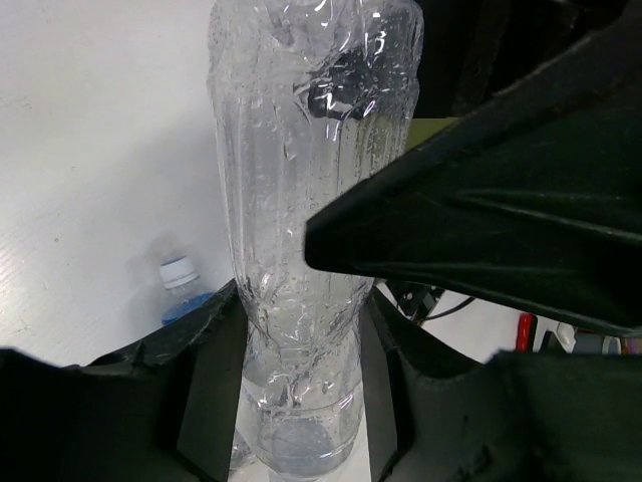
From where the camera sits, does point x=432, y=241 lie nearer than point x=601, y=106?
[A] Yes
[B] No
=> B
Which one is closer up, point x=156, y=267 or point x=571, y=94?
[A] point x=156, y=267
[B] point x=571, y=94
=> B
Please tell me the depth of point x=53, y=349 as seen from the camera.
[A] 8.3 cm
[B] 32.7 cm
[C] 4.2 cm
[D] 16.5 cm
=> B
How long would a straight line from point x=473, y=118 to point x=106, y=326 be?
[A] 73.4 cm
[B] 26.2 cm
[C] 36.9 cm
[D] 52.1 cm
=> C
Would you say point x=473, y=118 sits under 20 cm away from the camera?
[A] Yes
[B] No
=> A
From the viewpoint of this shot, is point x=106, y=326 under 80 cm away?
[A] Yes
[B] No
=> A
